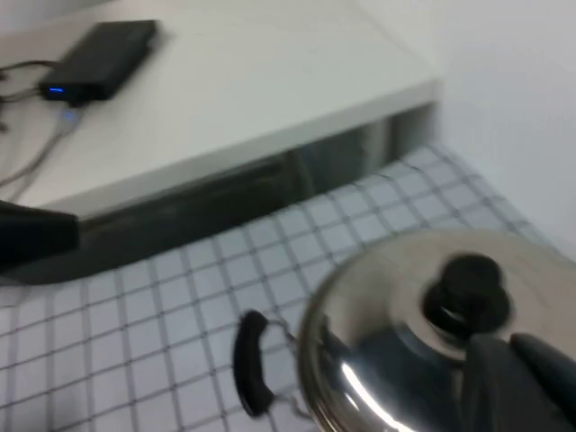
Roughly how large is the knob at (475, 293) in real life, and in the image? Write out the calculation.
Real size: about 5.2 cm
Opposite edges: (449, 332), (496, 263)
Size in the image = sqrt((496 - 449)^2 + (332 - 263)^2) = 83 px
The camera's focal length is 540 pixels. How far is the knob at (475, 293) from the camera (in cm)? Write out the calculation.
Depth = focal length * real size / size in the image = 540 * 5.2 / 83 = 33.8 cm
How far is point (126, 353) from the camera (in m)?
0.601
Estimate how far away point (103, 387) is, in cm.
57.4
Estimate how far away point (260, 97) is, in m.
0.766
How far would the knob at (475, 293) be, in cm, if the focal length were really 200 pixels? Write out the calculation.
Depth = focal length * real size / size in the image = 200 * 5.2 / 83 = 12.5 cm
